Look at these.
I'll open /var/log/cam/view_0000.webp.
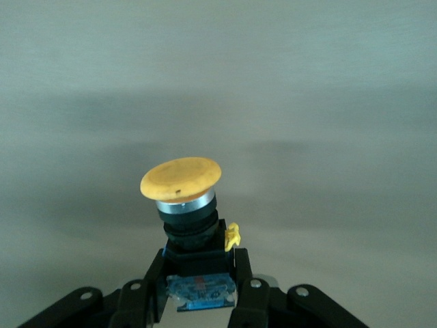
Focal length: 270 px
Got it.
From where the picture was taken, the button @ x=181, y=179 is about 0.125 meters away.
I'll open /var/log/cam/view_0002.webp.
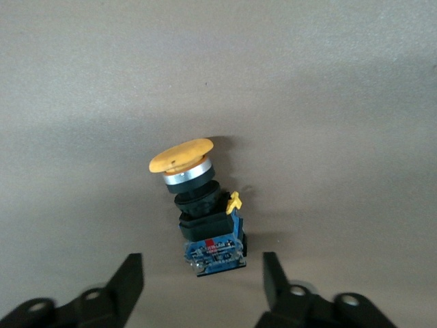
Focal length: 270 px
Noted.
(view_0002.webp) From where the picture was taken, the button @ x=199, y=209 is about 0.140 meters away.
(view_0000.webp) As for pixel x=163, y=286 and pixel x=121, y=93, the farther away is pixel x=121, y=93.
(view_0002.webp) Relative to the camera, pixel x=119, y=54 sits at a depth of 0.156 meters.
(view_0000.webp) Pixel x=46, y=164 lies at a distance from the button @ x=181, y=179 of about 0.185 meters.
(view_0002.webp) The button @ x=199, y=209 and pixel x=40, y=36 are 0.142 meters apart.
